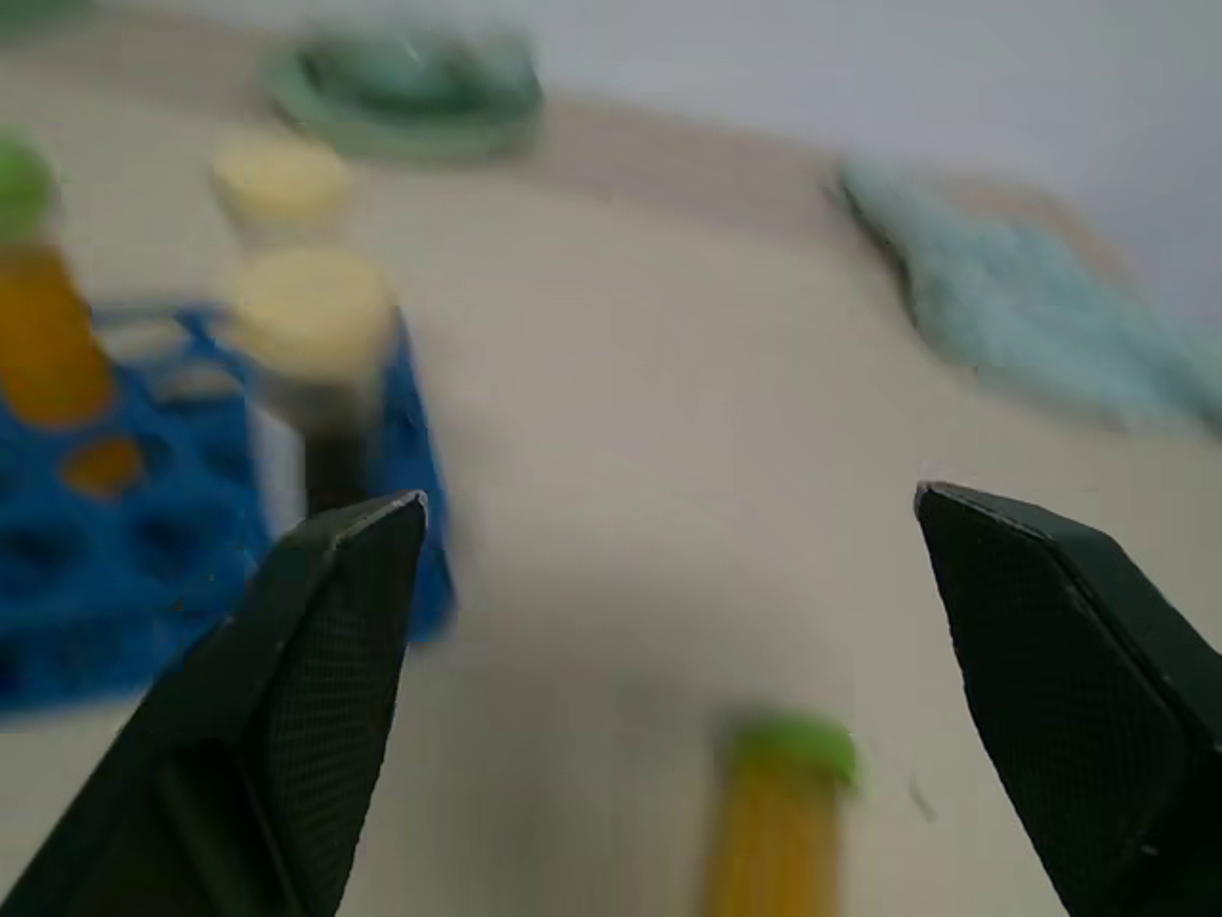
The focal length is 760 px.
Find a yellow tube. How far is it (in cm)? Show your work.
Position in the image: (774, 858)
Edges: (719, 813), (836, 828)
Size in pixels = √((836 - 719)² + (828 - 813)²) = 118 px
True size ≈ 2.9 cm
Depth = focal length × true size / size in pixels = 760 × 2.9 / 118 = 18.7 cm
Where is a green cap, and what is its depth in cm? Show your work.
Position in the image: (804, 744)
Edges: (737, 730), (856, 757)
Size in pixels = √((856 - 737)² + (757 - 730)²) = 122 px
True size ≈ 3.2 cm
Depth = focal length × true size / size in pixels = 760 × 3.2 / 122 = 19.9 cm
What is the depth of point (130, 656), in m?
0.19
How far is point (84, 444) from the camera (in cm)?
21.1
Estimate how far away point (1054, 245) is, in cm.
48.0
